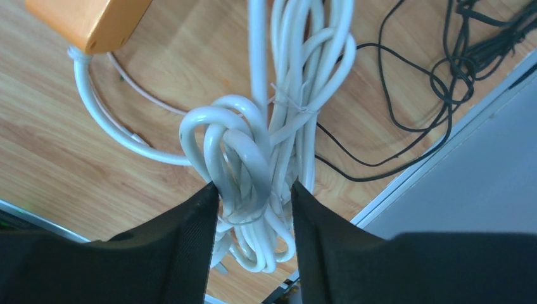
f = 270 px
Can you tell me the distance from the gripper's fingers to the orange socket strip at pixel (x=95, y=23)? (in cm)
Roughly 11.3 centimeters.
